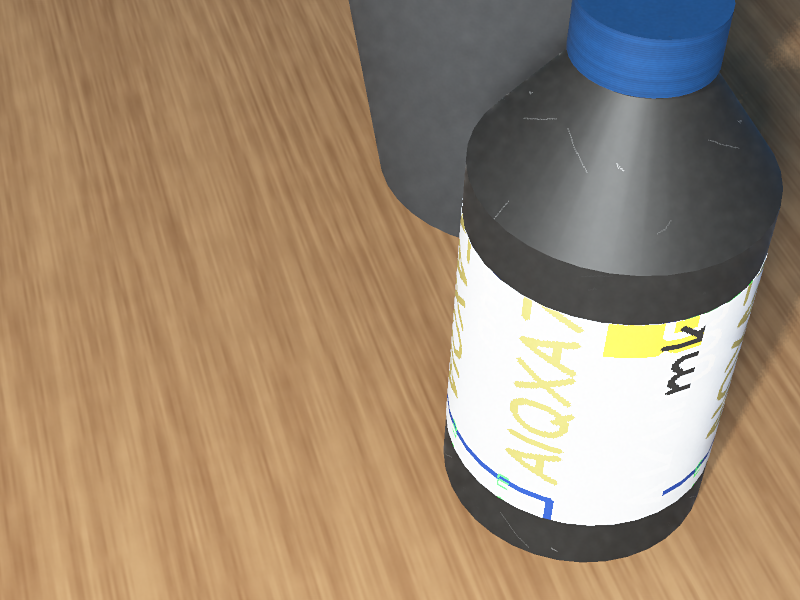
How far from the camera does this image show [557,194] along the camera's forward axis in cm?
27.5

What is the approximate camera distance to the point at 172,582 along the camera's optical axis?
333mm

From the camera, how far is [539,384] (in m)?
0.301

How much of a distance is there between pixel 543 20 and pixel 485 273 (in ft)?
0.266

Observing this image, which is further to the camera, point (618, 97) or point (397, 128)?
point (397, 128)

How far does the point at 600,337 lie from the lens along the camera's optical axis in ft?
0.937

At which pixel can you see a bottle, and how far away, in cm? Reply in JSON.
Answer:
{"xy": [605, 282], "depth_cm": 27.5}

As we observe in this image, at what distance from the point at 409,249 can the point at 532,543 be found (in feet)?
0.359

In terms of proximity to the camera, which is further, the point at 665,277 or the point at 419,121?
the point at 419,121

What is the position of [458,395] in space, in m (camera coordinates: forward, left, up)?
(0.331, -0.014, -0.022)

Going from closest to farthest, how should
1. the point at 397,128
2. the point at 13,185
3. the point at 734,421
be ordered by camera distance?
the point at 734,421, the point at 397,128, the point at 13,185

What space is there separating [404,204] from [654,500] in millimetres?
137

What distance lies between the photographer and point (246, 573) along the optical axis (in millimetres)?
336

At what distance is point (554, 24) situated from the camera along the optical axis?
13.58 inches

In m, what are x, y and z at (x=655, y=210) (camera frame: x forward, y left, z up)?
(0.271, -0.049, 0.017)

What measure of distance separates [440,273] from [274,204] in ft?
0.187

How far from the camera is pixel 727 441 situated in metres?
0.368

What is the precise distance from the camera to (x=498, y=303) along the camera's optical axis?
0.295 metres
